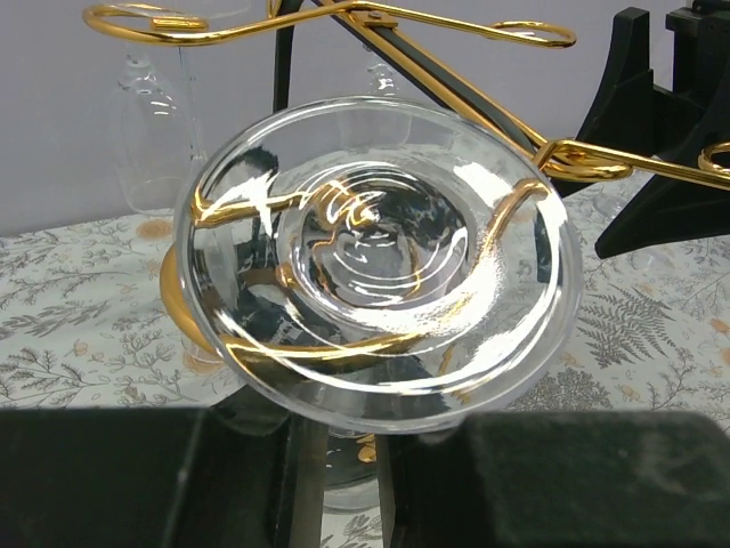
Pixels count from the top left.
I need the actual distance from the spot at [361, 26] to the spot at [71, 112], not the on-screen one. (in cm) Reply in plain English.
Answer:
Straight-line distance, the spot at [361, 26] to the spot at [71, 112]: 37.5 centimeters.
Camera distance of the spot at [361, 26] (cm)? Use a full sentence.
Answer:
The spot at [361, 26] appears at a camera distance of 21.9 centimeters.
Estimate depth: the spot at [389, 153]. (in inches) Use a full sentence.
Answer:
Looking through the camera, the spot at [389, 153] is about 4.4 inches away.
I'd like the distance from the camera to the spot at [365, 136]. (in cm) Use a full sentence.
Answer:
Seen from the camera, the spot at [365, 136] lies at a depth of 11.1 centimeters.
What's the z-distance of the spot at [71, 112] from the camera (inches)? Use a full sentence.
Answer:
Measured from the camera, the spot at [71, 112] is 17.7 inches away.
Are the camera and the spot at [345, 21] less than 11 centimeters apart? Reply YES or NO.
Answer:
NO
